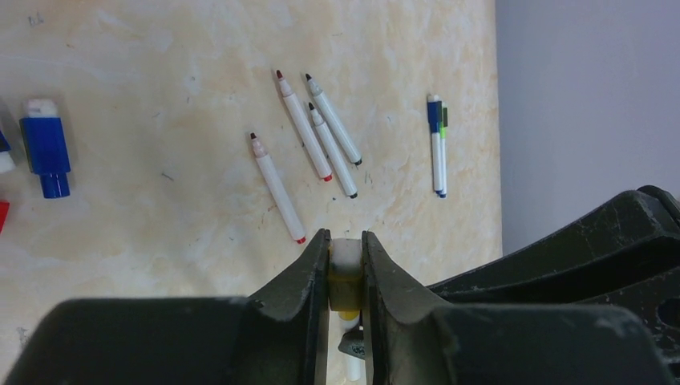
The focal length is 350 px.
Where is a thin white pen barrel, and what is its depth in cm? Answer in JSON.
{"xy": [281, 200], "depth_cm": 23.6}
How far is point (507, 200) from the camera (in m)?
0.66
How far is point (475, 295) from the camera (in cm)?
13.3
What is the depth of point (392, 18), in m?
0.33
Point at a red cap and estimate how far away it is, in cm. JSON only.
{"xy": [3, 204], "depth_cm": 13.2}
